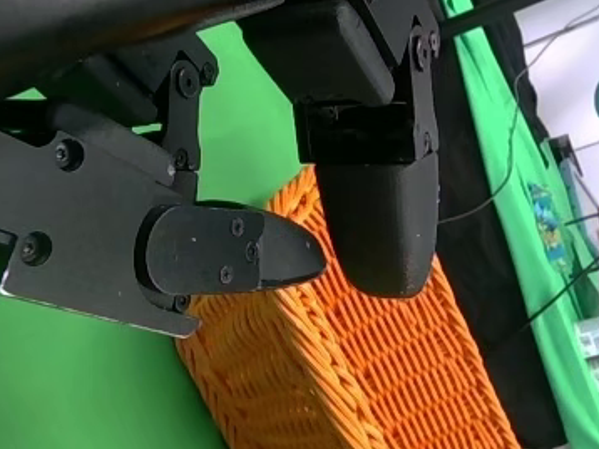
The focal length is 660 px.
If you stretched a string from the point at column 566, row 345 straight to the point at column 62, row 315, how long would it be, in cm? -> 76.1cm
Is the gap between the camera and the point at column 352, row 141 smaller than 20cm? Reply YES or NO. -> YES
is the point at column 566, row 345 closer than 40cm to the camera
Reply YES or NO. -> NO
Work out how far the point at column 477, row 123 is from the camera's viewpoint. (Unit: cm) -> 81.6cm
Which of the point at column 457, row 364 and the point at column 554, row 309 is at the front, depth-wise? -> the point at column 457, row 364
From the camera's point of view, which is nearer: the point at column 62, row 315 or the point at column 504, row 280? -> the point at column 62, row 315
